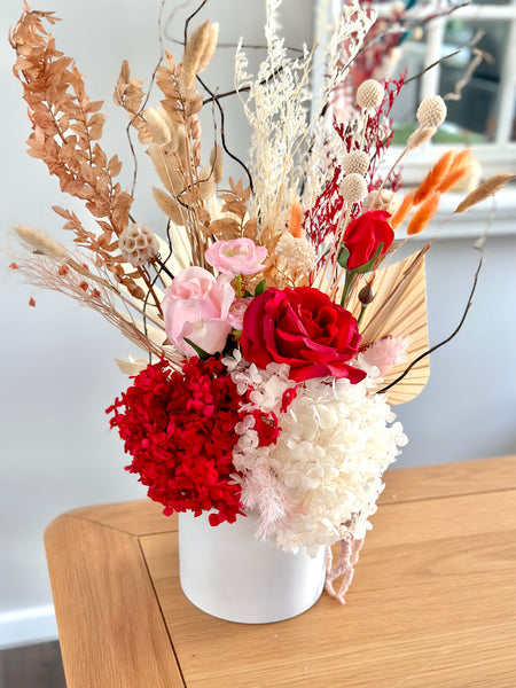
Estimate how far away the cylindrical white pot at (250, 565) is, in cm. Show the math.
Opposite edges: (179, 568), (325, 568)
Actual size ≈ 15.9 cm
Size in the image = 325 - 179 = 146 px
Focal length ≈ 700 px
Distance from the camera = focal length × actual size / size in the image = 700 × 15.9 / 146 = 76.2 cm
